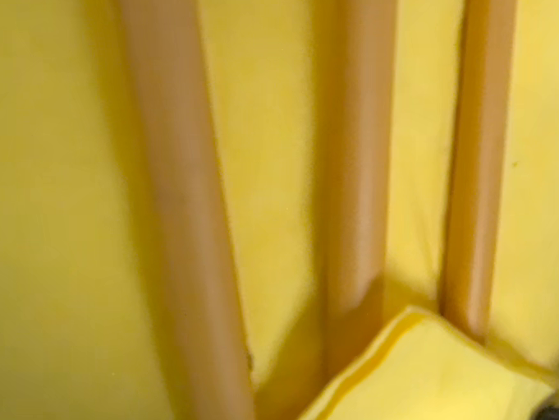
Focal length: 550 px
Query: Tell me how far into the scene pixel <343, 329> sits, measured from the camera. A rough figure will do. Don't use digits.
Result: three inches
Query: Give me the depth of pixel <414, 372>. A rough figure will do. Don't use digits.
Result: three inches
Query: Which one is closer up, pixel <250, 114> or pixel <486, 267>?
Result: pixel <250, 114>
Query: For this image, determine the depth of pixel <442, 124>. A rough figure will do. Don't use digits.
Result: three inches
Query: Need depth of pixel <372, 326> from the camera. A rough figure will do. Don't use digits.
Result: three inches
